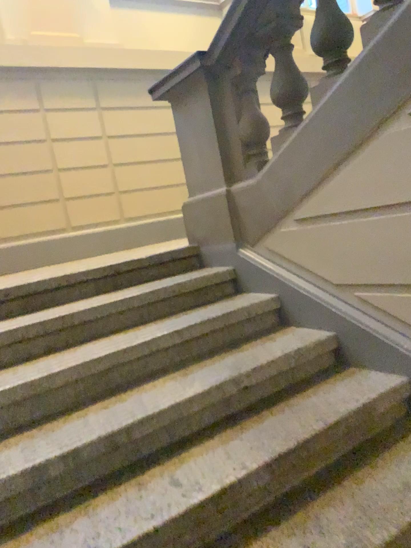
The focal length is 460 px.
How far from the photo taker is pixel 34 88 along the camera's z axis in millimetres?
4586

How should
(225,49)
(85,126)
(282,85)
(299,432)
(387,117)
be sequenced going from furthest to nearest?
1. (85,126)
2. (225,49)
3. (282,85)
4. (387,117)
5. (299,432)

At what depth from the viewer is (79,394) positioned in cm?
174

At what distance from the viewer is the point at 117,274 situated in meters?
2.58

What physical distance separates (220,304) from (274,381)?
0.56 metres

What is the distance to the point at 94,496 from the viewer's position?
136cm

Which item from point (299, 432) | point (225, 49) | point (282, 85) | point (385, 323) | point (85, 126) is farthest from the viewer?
point (85, 126)

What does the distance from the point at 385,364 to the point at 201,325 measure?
77 cm

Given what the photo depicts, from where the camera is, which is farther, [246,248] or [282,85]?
[246,248]

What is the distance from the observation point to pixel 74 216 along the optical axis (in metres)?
4.85

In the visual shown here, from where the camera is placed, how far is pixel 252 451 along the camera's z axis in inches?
55.9

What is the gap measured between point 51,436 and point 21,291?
3.40 feet

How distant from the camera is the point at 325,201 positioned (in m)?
1.98

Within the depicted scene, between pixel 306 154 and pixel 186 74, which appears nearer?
pixel 306 154

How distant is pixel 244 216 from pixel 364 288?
31.5 inches

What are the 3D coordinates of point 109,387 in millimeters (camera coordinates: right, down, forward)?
(-374, 468, 1799)

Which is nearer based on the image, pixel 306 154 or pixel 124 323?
pixel 306 154

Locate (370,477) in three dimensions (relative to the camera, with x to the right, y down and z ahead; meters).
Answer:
(0.52, 0.65, 1.43)

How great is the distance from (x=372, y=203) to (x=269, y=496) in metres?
1.12

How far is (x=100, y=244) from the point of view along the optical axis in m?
4.83

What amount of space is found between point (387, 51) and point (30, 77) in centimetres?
398

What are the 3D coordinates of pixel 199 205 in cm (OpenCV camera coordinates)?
(-3, -37, 271)

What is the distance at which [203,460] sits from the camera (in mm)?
1430
